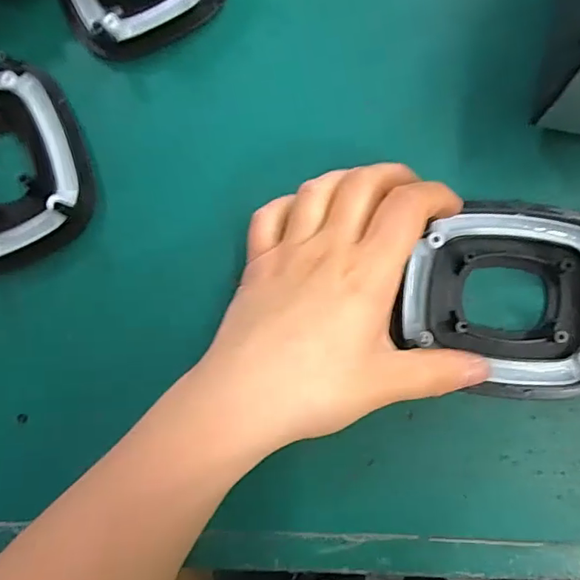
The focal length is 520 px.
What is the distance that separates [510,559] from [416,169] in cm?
20.2

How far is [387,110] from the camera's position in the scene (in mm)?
279

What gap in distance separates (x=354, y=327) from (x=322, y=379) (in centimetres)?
2.6

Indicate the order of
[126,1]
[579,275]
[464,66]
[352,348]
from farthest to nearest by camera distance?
[126,1] → [464,66] → [579,275] → [352,348]

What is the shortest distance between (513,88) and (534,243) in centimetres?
8.0

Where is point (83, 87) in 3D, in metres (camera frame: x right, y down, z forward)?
(-0.115, -0.112, 0.298)

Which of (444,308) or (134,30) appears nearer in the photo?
(444,308)

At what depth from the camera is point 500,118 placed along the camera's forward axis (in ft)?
0.865

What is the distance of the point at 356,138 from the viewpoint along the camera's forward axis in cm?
28.0

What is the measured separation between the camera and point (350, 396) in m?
0.212

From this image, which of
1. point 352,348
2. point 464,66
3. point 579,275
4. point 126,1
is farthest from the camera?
point 126,1

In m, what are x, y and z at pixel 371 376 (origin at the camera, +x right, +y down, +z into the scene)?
(0.035, 0.037, 0.216)

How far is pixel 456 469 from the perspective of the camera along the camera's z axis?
255mm

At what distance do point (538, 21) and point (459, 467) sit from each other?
0.743 ft

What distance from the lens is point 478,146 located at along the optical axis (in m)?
0.266

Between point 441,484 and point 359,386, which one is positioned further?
point 441,484

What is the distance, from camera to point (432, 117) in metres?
0.273

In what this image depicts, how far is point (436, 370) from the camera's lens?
0.228m

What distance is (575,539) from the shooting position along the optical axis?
0.241m

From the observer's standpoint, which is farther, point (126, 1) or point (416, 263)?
point (126, 1)

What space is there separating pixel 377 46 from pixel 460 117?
0.060 m

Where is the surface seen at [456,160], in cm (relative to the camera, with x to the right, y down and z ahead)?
(8.7, -6.6, 26.8)

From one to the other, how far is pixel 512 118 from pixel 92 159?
0.224 meters
